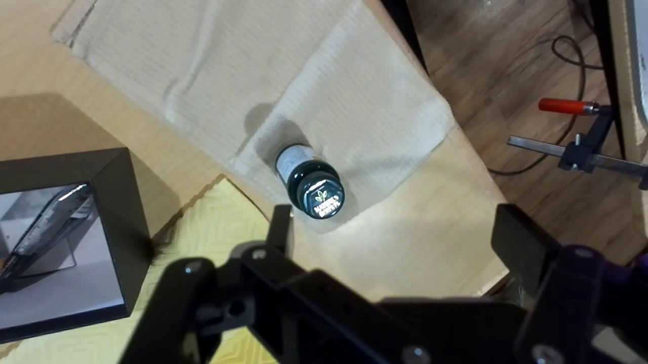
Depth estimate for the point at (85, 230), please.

37.9 cm

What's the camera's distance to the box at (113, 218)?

29.9 cm

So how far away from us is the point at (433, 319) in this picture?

9.0 cm

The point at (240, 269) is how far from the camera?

11.2 cm

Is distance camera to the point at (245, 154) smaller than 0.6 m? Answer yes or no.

yes

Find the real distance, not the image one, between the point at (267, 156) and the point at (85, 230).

19.9 cm

